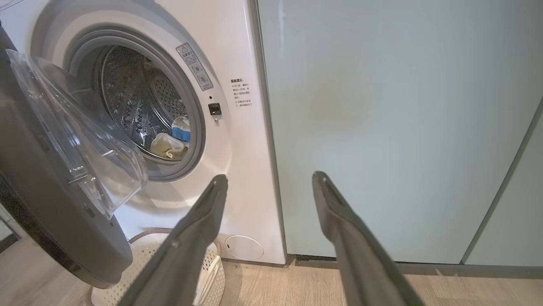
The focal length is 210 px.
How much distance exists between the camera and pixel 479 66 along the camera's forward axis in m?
0.27

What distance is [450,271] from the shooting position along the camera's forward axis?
0.52 metres

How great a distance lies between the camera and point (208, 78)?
1.173 feet

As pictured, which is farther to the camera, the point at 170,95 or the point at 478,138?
the point at 170,95

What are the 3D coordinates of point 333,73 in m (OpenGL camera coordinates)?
(0.096, 0.118, -0.306)

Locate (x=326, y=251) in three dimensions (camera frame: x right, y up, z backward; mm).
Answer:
(141, -246, -510)

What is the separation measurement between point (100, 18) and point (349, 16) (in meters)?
0.40

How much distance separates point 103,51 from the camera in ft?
1.36

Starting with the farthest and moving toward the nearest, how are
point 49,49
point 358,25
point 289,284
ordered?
1. point 289,284
2. point 49,49
3. point 358,25

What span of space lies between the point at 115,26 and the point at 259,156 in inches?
13.15

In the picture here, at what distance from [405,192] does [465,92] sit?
0.639ft

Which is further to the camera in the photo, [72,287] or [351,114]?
[72,287]

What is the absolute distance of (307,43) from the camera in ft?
0.96

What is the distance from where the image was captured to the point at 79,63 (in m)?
0.39

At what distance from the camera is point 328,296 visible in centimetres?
51.5

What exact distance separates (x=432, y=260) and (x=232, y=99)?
1.901ft

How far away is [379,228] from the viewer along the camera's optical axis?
44.5 centimetres

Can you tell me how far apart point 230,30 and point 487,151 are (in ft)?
1.50

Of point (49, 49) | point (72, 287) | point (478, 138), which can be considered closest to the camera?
point (478, 138)

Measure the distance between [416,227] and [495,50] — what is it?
342 mm

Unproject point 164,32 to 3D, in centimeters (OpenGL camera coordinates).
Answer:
(-17.0, 19.5, -32.9)

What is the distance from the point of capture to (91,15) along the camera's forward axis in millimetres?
328

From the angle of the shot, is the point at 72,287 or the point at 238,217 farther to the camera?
the point at 72,287
